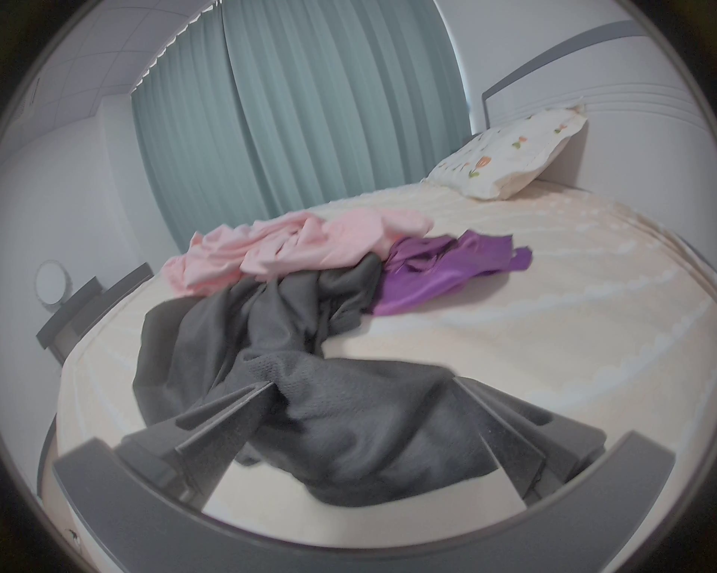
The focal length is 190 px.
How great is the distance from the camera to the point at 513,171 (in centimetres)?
32.2

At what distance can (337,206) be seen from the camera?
0.806m

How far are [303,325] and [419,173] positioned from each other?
4.819ft

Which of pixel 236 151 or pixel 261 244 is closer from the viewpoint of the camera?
pixel 261 244

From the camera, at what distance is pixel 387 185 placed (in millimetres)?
1292

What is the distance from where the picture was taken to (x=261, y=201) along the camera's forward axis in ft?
4.863

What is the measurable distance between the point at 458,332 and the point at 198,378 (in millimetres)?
188

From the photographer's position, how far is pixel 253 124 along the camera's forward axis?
3.642 ft

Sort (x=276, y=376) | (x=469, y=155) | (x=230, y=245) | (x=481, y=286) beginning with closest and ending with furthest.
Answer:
(x=276, y=376) → (x=481, y=286) → (x=230, y=245) → (x=469, y=155)

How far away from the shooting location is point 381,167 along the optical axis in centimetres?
122.2

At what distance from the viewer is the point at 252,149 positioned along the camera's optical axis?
122.6 centimetres

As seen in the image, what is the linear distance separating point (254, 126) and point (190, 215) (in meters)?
1.304

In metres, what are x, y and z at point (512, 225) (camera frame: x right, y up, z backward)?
(0.247, 0.098, -0.250)

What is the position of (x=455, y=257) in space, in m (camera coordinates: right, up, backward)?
(0.084, 0.025, -0.154)

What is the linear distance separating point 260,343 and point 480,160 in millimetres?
622

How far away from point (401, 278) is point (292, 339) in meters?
0.101

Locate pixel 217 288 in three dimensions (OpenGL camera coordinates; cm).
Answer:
(-14.1, -0.1, -16.8)

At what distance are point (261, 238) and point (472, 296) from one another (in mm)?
224

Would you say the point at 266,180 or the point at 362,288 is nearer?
the point at 362,288

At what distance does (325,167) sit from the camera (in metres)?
1.271

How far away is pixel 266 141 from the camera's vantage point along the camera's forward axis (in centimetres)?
118.8

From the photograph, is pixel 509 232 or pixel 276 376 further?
pixel 509 232

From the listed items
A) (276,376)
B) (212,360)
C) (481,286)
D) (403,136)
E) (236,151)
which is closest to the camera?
(276,376)
